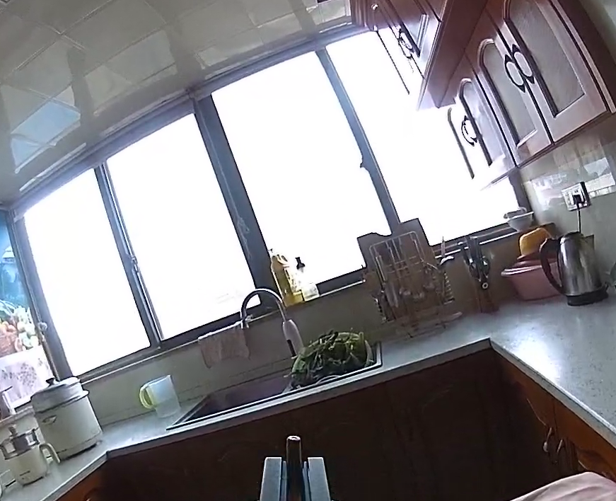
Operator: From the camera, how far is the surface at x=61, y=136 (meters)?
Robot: Approximately 2.01m
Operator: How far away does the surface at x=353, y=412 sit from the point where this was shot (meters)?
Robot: Approximately 1.26m
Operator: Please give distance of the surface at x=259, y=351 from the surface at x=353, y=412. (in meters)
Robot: Approximately 0.68m
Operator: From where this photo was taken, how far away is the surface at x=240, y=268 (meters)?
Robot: Approximately 2.13m
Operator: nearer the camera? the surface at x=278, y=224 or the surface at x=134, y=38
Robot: The surface at x=134, y=38
